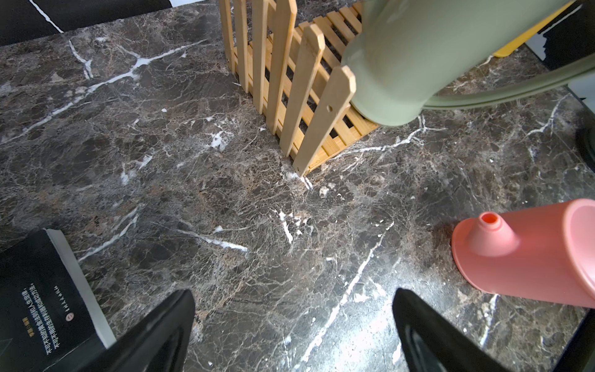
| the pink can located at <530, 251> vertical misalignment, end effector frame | 0.065 m down |
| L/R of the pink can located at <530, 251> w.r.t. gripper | right |
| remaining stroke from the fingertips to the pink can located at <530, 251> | 0.092 m |
